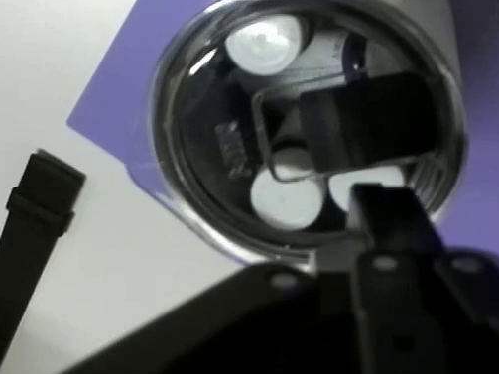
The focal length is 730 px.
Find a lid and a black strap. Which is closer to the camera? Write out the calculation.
Lid: pixel (266, 42), depth ≈ 19.7 cm
Black strap: pixel (46, 193), depth ≈ 34.0 cm
Compare the depths: 19.7 < 34.0
Closer to the camera: lid
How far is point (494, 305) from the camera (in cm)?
11.3
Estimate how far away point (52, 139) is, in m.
0.331
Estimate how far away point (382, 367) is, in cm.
9.3
